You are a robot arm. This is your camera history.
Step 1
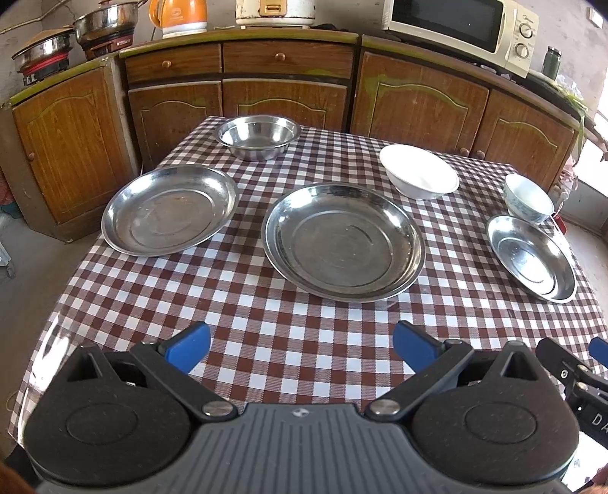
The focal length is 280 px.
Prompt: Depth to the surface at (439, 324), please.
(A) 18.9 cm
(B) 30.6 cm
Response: (B)

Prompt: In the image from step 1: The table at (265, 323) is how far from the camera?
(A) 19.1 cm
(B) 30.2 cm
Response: (B)

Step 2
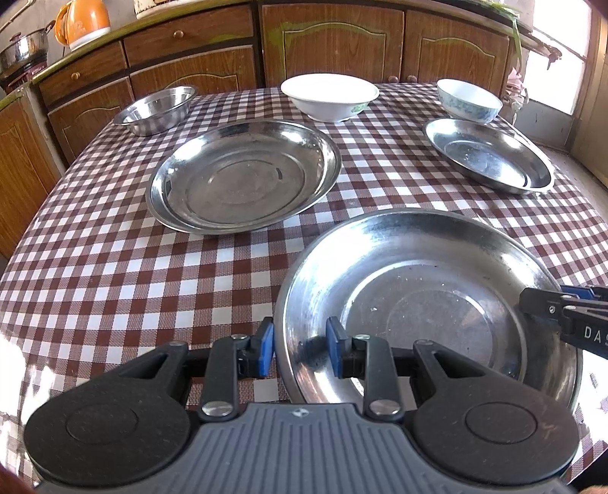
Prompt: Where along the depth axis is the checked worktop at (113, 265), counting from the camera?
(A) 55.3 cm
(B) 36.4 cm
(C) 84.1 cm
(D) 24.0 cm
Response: (D)

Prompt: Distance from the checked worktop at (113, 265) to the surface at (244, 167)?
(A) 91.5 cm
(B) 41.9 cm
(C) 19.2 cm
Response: (C)

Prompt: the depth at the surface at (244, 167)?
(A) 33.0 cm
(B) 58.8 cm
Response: (A)

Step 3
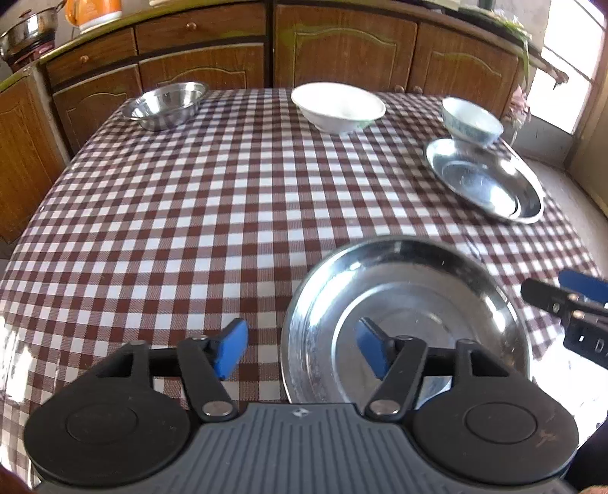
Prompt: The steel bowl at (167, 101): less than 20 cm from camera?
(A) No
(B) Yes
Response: (A)

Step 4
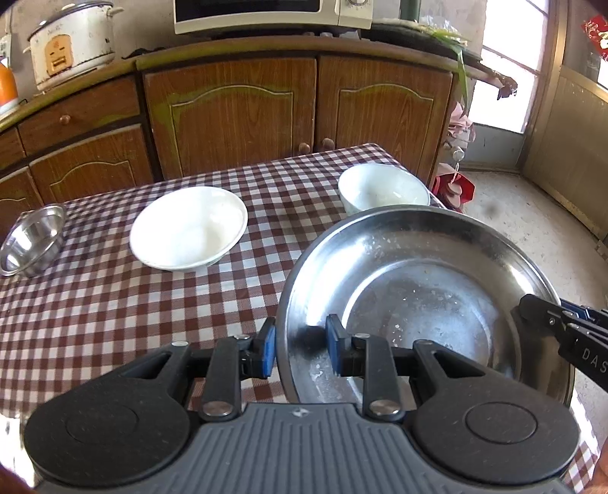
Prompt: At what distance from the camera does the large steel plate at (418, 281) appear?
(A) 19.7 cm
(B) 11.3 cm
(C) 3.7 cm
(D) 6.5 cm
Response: (A)

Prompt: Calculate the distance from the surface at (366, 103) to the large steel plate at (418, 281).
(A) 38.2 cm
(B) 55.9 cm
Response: (B)

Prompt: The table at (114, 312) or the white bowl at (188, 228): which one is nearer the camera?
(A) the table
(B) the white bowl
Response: (A)

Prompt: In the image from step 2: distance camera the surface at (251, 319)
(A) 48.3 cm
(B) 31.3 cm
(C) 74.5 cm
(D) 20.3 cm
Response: (D)

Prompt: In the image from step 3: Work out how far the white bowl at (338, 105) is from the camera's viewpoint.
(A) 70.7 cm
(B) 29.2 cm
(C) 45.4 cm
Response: (C)

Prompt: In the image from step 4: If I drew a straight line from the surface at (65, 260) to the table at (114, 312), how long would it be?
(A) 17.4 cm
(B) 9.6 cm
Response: (A)

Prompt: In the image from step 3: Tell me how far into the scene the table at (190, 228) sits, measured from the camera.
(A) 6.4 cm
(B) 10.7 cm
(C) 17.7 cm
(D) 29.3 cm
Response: (D)

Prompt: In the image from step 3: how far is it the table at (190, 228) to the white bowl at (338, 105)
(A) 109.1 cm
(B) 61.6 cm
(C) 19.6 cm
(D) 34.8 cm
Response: (D)

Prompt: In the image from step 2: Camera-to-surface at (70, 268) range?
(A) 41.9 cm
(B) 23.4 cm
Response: (B)

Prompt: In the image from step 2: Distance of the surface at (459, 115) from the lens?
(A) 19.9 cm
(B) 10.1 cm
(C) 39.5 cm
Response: (C)

